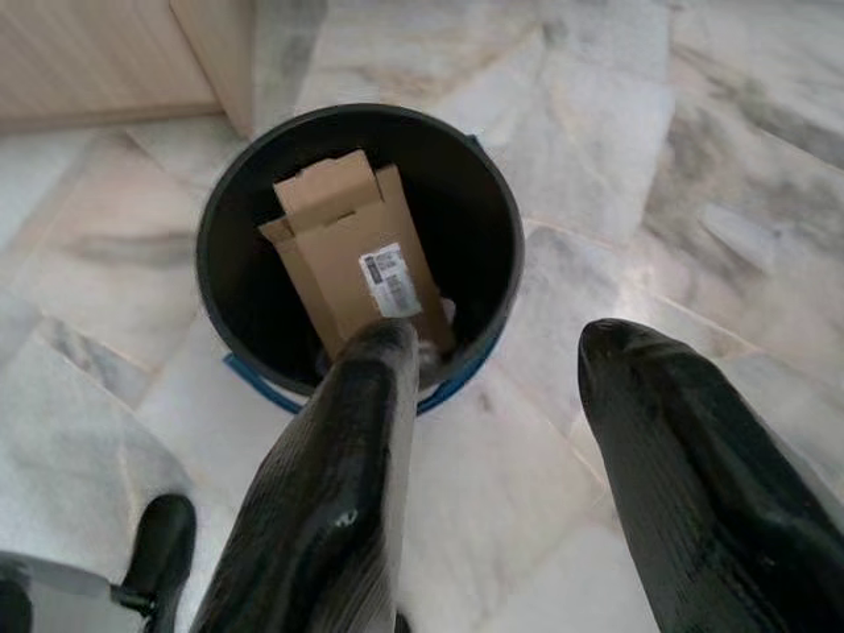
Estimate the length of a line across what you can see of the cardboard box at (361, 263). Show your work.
True size ~ 14.7 cm
Edge pixels: (295, 286), (419, 244)
Apparent size = sqrt((419 - 295)**2 + (286 - 244)**2) = 131 px
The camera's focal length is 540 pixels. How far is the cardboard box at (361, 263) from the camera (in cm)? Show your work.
Distance from the camera = focal length * true size / apparent size = 540 * 14.7 / 131 = 60.6 cm
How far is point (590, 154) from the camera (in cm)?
82.6
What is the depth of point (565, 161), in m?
0.822
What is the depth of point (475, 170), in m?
0.510
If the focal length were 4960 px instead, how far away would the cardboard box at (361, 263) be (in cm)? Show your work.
Distance from the camera = focal length * true size / apparent size = 4960 * 14.7 / 131 = 556.6 cm
